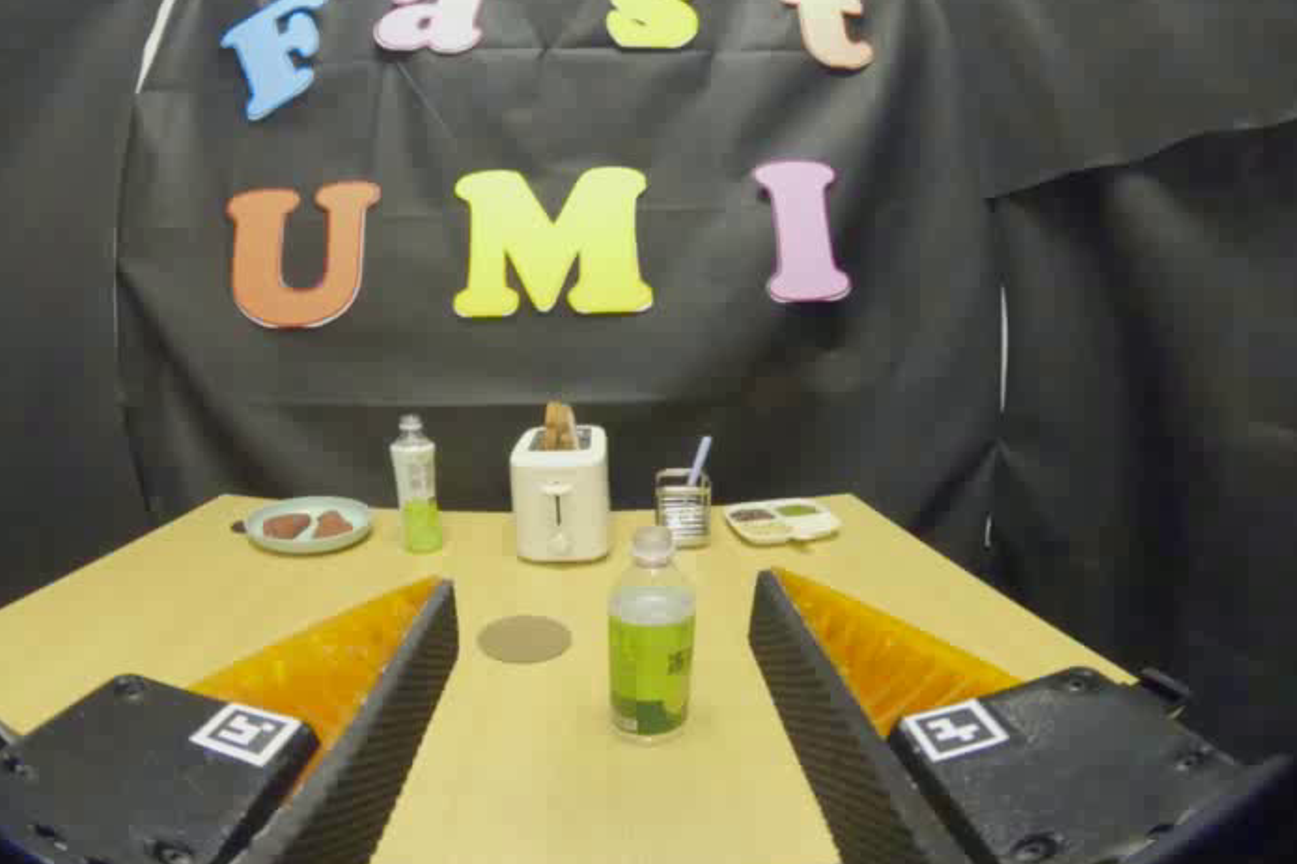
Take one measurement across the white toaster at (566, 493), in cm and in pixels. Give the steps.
True size ~ 12.0 cm
Edge pixels: (513, 495), (608, 492)
Apparent size = sqrt((608 - 513)**2 + (495 - 492)**2) = 95 px
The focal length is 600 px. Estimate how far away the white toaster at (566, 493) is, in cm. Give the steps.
Depth = focal length * true size / apparent size = 600 * 12.0 / 95 = 75.8 cm
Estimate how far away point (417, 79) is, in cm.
102.1
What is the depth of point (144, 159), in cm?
95.1
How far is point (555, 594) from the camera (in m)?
0.640
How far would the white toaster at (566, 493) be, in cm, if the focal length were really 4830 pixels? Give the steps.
Depth = focal length * true size / apparent size = 4830 * 12.0 / 95 = 610.1 cm
